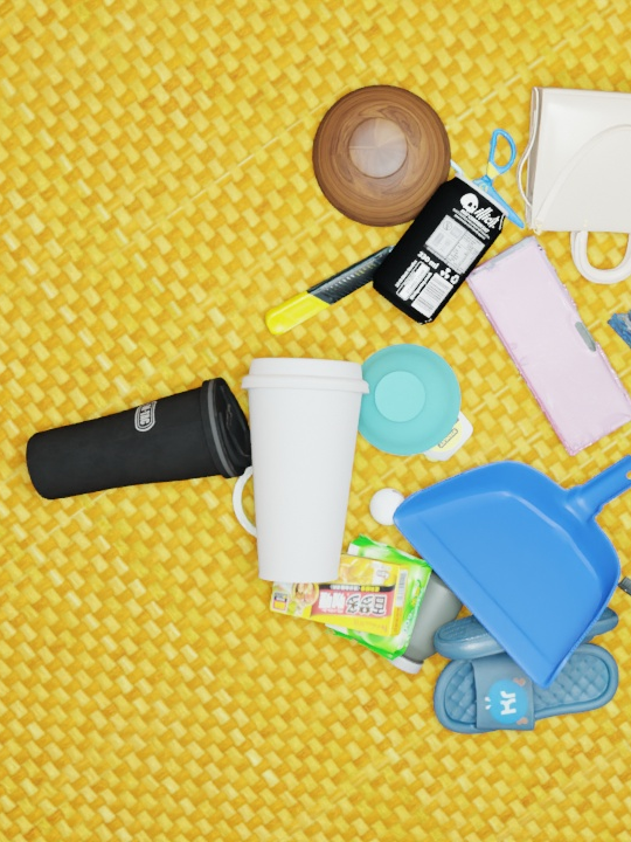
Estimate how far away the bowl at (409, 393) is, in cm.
114.2
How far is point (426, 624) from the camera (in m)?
1.150
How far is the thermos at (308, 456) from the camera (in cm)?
110.4
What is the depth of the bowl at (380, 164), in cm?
110.6
